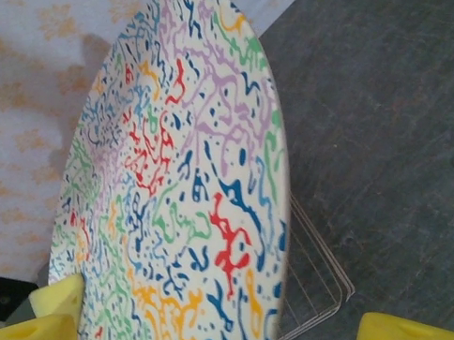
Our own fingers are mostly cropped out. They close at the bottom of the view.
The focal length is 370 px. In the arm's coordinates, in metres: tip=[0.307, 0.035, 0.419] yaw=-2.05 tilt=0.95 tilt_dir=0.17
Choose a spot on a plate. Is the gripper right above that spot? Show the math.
Plate: at (183, 216)
Spot straight below the gripper: (258, 325)
Gap right in the picture ≈ -0.045 m
Gap up in the picture ≈ 0.040 m
Picture right, in the arm's axes = (cos(yaw), sin(yaw)) = (cos(-2.05), sin(-2.05)) = (-0.461, -0.887)
Picture up, in the arm's axes = (-sin(yaw), cos(yaw)) = (0.887, -0.461)
Move = gap right × picture right + gap up × picture up = -0.045 × (-0.461, -0.887) + 0.040 × (0.887, -0.461) = (0.056, 0.021) m
New position = tip + move = (0.307, 0.035) + (0.056, 0.021) = (0.363, 0.056) m
Distance to move = √(0.056² + 0.021²) = 0.060 m
Lined up (within 0.02 m)? 0.060 ≥ 0.02, so no
